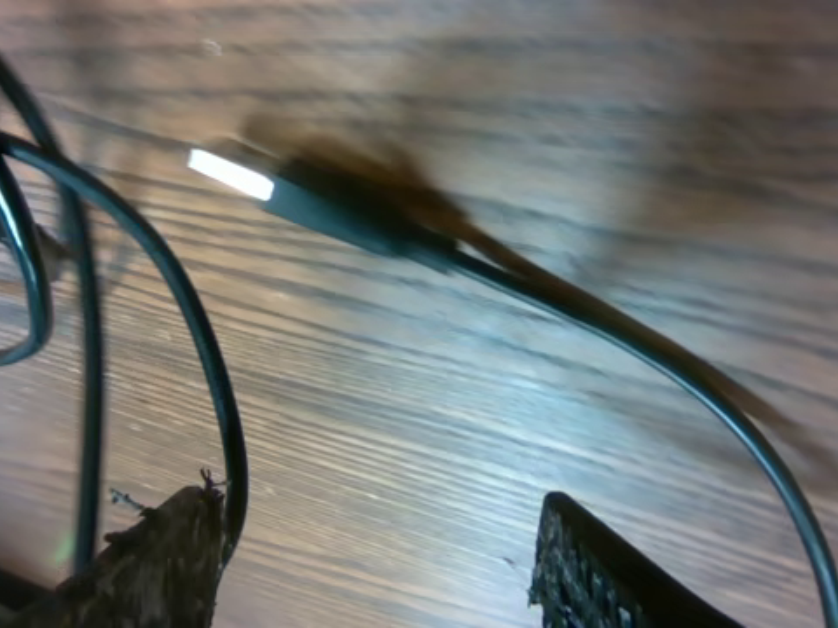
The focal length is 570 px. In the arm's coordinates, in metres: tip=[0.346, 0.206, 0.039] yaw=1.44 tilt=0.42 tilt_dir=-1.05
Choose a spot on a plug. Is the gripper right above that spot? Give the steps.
Plug: at (311, 192)
Going straight down, the gripper lands at: (452, 350)
Error right in the image ~ -0.031 m
Error up in the image ~ 0.035 m
Image right, in the arm's axes = (cos(yaw), sin(yaw)) = (cos(1.44), sin(1.44)) = (0.130, 0.991)
Image up, in the arm's axes = (-sin(yaw), cos(yaw)) = (-0.991, 0.130)
Move = error right * image right + error up * image up = -0.031 * (0.130, 0.991) + 0.035 * (-0.991, 0.130) = (-0.039, -0.026) m
Target = tip + move = (0.346, 0.206) + (-0.039, -0.026) = (0.307, 0.180) m
Distance to move = sqrt((-0.039)**2 + (-0.026)**2) = 0.047 m
Lined up (within 0.02 m)? 0.047 >= 0.02, so no
